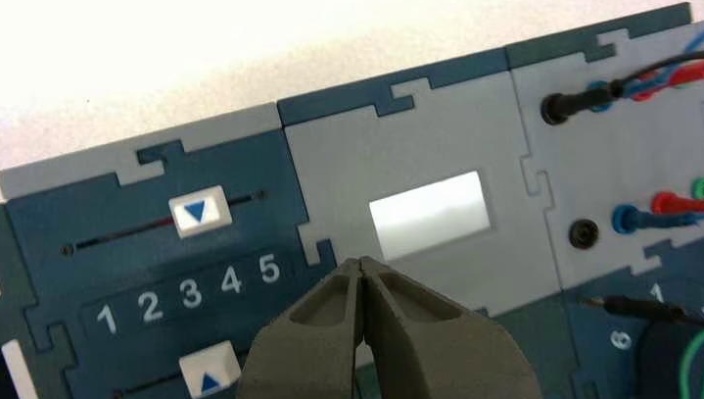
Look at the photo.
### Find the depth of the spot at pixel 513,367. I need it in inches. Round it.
Around 3 in

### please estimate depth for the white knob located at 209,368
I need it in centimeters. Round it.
Around 14 cm

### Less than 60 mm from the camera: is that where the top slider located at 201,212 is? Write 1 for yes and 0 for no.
0

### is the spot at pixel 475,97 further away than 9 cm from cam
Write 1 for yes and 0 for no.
1

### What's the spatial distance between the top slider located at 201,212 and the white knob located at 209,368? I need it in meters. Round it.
Around 0.05 m

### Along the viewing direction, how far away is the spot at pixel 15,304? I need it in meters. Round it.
Around 0.14 m

